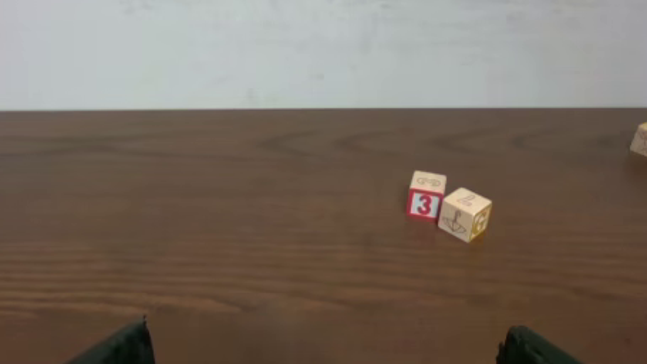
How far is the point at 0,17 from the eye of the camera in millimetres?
551

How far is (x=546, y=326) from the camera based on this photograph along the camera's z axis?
308mm

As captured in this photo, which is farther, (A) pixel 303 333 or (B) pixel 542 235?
(B) pixel 542 235

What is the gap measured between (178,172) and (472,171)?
0.31 metres

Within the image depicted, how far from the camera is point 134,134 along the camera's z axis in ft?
1.83

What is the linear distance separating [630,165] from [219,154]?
45.1cm

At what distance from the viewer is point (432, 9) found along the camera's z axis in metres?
0.55

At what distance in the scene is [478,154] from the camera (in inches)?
20.38

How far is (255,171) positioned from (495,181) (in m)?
0.25

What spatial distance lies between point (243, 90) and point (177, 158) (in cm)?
14.7

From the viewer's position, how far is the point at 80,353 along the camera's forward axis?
0.29 metres

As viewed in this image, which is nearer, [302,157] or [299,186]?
[299,186]

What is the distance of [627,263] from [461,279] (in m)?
0.14

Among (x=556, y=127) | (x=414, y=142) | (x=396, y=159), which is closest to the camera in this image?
(x=396, y=159)

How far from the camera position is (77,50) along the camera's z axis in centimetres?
57.4

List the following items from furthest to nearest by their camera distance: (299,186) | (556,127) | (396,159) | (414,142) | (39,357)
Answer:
1. (556,127)
2. (414,142)
3. (396,159)
4. (299,186)
5. (39,357)

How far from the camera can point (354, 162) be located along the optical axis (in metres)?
0.50

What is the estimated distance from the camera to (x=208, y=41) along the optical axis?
0.57 metres

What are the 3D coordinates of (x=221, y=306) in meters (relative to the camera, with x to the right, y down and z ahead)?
(-0.072, 0.087, 0.322)

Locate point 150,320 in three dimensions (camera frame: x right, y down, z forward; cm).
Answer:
(-11.7, 9.4, 31.1)

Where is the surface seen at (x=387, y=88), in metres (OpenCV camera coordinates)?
(0.084, -0.122, 0.605)

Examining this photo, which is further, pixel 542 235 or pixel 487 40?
pixel 487 40

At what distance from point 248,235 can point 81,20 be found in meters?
0.37
